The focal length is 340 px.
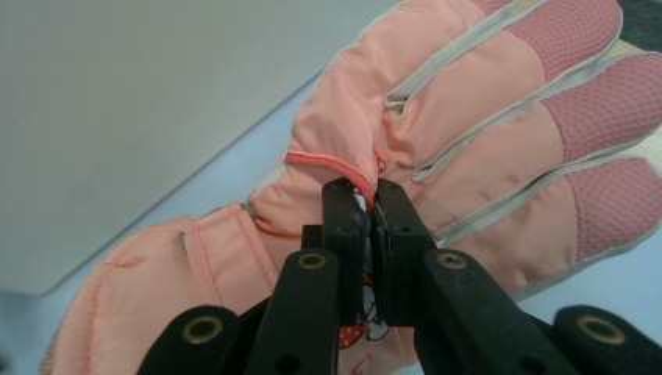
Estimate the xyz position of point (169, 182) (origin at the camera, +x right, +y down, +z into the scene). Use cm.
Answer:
(-9.5, -0.3, 20.0)

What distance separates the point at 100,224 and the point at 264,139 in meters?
0.101

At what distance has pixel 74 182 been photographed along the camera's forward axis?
0.174 m

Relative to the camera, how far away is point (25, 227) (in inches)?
6.62

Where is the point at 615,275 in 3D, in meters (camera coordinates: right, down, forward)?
(0.134, 0.042, 0.158)

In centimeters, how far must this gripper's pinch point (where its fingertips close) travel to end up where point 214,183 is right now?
11.3

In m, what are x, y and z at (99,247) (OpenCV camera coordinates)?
(-0.128, 0.033, 0.186)

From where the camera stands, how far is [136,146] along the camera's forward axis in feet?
0.600

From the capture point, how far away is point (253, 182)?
0.194 m

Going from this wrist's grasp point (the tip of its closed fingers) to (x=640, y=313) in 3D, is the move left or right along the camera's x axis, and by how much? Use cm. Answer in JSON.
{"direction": "right", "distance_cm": 13.0}

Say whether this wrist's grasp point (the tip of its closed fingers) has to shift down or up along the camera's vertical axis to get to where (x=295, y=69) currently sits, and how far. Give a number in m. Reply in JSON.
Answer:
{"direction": "up", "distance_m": 0.080}

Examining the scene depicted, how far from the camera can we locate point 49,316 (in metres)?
0.175

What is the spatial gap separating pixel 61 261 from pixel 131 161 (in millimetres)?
65

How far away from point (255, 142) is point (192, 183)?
0.043 metres

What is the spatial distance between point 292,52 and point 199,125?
0.072 metres

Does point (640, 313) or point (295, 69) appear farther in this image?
point (295, 69)

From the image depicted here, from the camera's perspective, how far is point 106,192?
18.3 cm

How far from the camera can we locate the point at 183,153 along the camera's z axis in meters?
0.197

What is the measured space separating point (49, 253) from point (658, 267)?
30.1 centimetres

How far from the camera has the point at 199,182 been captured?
0.648ft

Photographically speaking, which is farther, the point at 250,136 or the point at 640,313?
the point at 250,136

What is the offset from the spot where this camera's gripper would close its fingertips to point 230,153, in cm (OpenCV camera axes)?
(-6.9, -2.6, 9.1)

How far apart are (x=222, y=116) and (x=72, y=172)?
0.266ft

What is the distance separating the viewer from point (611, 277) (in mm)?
158
